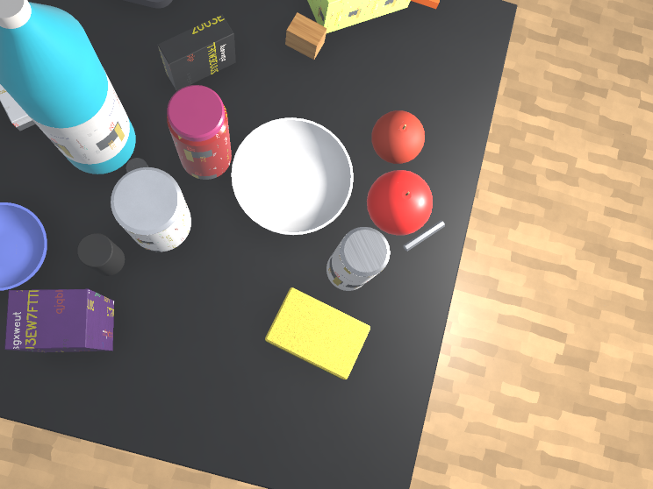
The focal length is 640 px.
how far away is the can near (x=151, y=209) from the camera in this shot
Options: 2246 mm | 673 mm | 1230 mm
673 mm
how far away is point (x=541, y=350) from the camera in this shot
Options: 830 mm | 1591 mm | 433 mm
1591 mm
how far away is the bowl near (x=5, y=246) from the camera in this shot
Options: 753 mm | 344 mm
753 mm
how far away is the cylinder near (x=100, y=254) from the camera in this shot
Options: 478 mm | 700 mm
700 mm
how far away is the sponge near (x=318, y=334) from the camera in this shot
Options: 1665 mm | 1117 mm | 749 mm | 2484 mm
749 mm
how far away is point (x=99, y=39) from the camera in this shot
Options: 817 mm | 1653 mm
817 mm
